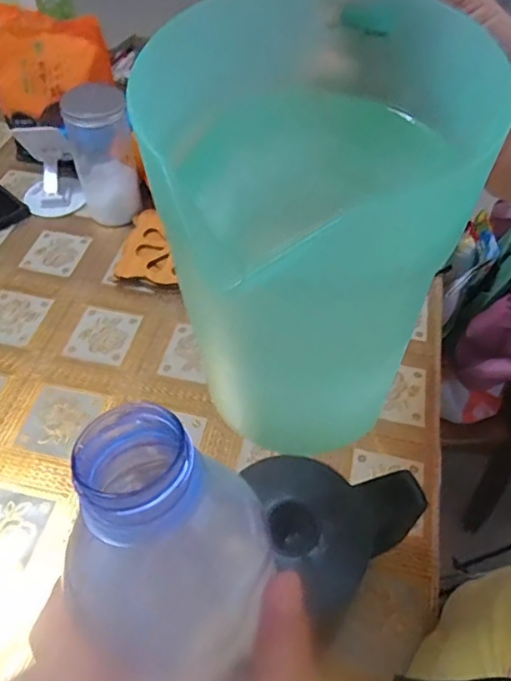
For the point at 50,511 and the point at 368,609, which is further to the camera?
the point at 50,511

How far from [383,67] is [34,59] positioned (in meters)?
0.77

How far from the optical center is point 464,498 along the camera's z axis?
1.28 meters

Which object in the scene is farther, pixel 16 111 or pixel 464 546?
pixel 464 546

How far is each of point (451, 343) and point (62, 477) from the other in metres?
0.67

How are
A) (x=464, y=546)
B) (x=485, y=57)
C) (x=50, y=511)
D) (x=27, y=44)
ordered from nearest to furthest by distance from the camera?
(x=485, y=57), (x=50, y=511), (x=27, y=44), (x=464, y=546)

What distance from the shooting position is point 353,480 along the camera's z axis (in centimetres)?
59.0

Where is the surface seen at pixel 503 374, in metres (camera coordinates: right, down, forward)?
(0.403, 0.055, 0.867)

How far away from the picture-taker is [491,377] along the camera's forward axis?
0.88 meters

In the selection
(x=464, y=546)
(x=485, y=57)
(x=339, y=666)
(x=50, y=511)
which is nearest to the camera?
(x=485, y=57)

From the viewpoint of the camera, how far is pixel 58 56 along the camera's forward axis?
0.79 m

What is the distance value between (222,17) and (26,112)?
0.79 meters

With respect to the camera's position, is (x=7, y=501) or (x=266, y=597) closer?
(x=266, y=597)

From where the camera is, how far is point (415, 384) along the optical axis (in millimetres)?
641

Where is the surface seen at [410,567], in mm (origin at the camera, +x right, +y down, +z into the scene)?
(148, 215, 515)

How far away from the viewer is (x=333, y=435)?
0.25 m

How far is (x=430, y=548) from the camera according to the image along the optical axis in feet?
1.73

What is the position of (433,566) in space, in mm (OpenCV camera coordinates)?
(170, 216, 517)

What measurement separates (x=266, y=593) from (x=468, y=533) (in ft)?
4.18

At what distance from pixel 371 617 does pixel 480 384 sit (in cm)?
52.7

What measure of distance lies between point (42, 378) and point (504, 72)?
1.944ft

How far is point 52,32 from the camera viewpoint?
763 millimetres

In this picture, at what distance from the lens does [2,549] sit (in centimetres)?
51.9
